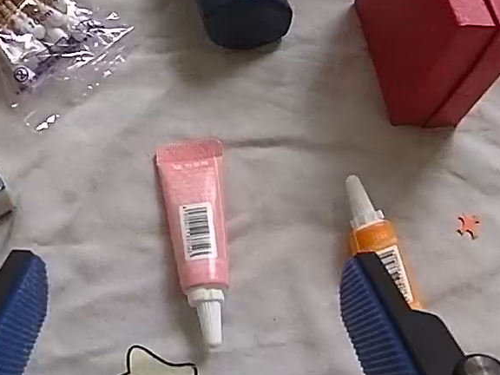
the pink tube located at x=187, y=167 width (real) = 1.8 cm
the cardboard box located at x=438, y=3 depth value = 16.2 cm
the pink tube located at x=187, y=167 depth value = 19.5 cm
